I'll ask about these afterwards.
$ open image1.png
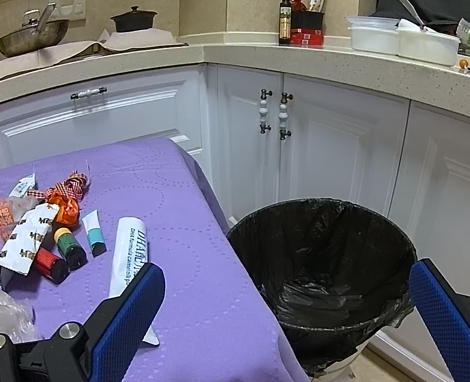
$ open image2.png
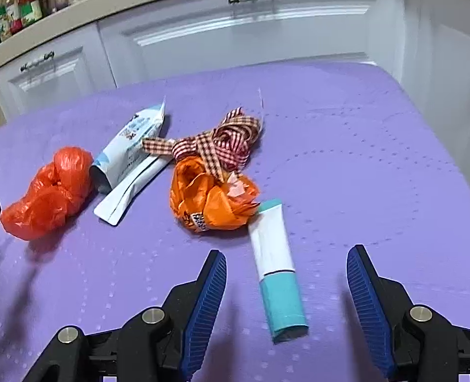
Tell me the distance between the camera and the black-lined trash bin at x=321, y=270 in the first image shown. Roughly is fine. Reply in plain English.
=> 0.54 m or so.
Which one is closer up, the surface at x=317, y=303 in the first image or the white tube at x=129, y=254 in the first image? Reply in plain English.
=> Pretty sure it's the white tube at x=129, y=254 in the first image.
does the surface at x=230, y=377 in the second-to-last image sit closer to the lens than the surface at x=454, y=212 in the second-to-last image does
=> yes
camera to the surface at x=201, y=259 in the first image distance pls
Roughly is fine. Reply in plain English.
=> 0.29 m from the camera.
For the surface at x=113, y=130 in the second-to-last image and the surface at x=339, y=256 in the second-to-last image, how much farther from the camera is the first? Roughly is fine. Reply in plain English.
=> Roughly 0.40 m.
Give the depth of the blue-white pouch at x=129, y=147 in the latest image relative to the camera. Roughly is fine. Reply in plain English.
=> 0.25 m.
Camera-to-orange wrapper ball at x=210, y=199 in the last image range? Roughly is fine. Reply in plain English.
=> Depth: 0.17 m.
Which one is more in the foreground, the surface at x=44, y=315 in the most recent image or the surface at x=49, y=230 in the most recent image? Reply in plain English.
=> It looks like the surface at x=44, y=315 in the most recent image is nearer.
